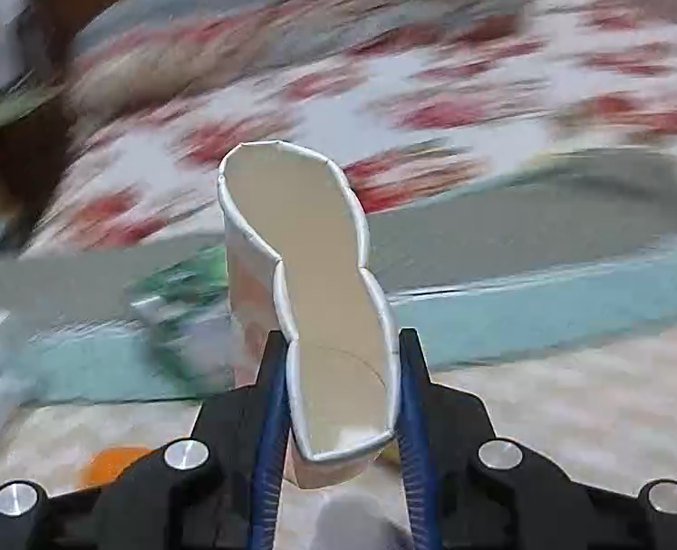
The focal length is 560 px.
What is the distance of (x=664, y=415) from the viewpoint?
27.3cm

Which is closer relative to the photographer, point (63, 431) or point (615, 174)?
point (63, 431)

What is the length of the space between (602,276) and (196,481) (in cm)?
38.0

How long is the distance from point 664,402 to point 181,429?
0.287m

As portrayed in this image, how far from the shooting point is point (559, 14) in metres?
1.275

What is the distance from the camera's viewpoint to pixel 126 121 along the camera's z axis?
118.0 cm

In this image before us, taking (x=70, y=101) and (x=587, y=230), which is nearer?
(x=587, y=230)

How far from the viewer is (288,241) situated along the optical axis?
12.8 centimetres

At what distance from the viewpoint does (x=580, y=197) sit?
18.85 inches

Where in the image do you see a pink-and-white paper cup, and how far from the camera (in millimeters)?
(310, 307), 117 millimeters

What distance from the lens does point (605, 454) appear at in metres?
0.263

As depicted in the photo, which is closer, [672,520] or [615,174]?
[672,520]

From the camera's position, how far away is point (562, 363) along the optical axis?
12.80 inches

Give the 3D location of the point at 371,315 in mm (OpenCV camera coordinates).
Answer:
(7, 9, 117)

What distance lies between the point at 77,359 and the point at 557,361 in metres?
0.337

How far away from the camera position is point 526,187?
0.516 metres

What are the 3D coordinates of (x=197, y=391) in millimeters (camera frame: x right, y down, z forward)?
(-90, 76, 348)

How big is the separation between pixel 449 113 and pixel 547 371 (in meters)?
0.657
